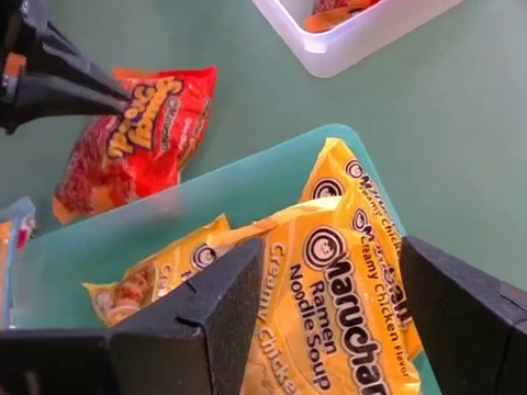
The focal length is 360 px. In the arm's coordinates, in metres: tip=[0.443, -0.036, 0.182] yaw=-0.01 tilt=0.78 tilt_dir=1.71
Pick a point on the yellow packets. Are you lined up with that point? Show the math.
Yellow packets: pixel (331, 275)
Going straight down, the gripper lands at: (349, 298)
Offset right in the image ~ -0.009 m
Offset up in the image ~ 0.012 m
Image right, in the arm's axes = (cos(yaw), sin(yaw)) = (cos(-0.01), sin(-0.01)) = (1.000, -0.010)
Image up, in the arm's axes = (-sin(yaw), cos(yaw)) = (0.010, 1.000)
Move = offset right * image right + offset up * image up = -0.009 * (1.000, -0.010) + 0.012 * (0.010, 1.000) = (-0.009, 0.012) m
Target = tip + move = (0.443, -0.036) + (-0.009, 0.012) = (0.434, -0.024) m
Length of the move = sqrt((-0.009)**2 + 0.012**2) = 0.015 m
Lined up (within 0.02 m)? 0.015 < 0.02, so yes
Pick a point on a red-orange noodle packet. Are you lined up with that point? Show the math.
Red-orange noodle packet: pixel (138, 122)
Going straight down, the gripper lands at: (349, 298)
Offset right in the image ~ -0.173 m
Offset up in the image ~ 0.154 m
Image right, in the arm's axes = (cos(yaw), sin(yaw)) = (cos(-0.01), sin(-0.01)) = (1.000, -0.010)
Image up, in the arm's axes = (-sin(yaw), cos(yaw)) = (0.010, 1.000)
Move = offset right * image right + offset up * image up = -0.173 * (1.000, -0.010) + 0.154 * (0.010, 1.000) = (-0.171, 0.156) m
Target = tip + move = (0.443, -0.036) + (-0.171, 0.156) = (0.272, 0.120) m
Length of the move = sqrt((-0.171)**2 + 0.156**2) = 0.231 m
Lined up (within 0.02 m)? 0.231 >= 0.02, so no
